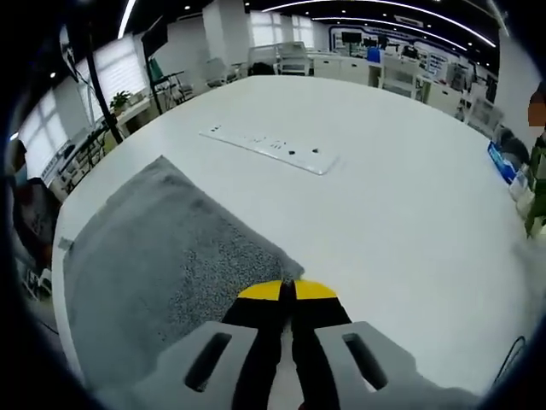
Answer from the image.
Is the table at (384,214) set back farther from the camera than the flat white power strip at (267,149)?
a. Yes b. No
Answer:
b
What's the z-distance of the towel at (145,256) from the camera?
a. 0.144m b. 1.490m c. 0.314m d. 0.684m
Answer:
a
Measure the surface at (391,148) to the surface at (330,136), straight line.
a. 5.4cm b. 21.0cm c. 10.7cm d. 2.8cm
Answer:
c
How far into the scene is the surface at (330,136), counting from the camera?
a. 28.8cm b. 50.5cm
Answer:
a
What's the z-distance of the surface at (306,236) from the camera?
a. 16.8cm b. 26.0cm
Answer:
a
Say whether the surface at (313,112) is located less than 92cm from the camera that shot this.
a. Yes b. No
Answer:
a
